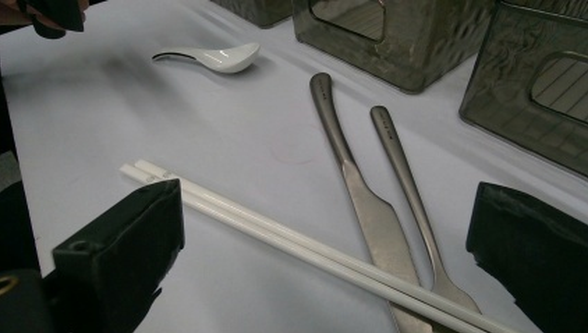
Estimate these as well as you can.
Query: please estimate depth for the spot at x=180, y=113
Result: 25.4 centimeters.
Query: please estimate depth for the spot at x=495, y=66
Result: 17.1 centimeters.
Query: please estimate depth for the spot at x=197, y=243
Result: 17.0 centimeters.
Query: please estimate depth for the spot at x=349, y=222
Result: 16.6 centimeters.
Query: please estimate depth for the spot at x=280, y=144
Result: 21.3 centimeters.
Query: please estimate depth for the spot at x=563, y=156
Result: 16.7 centimeters.
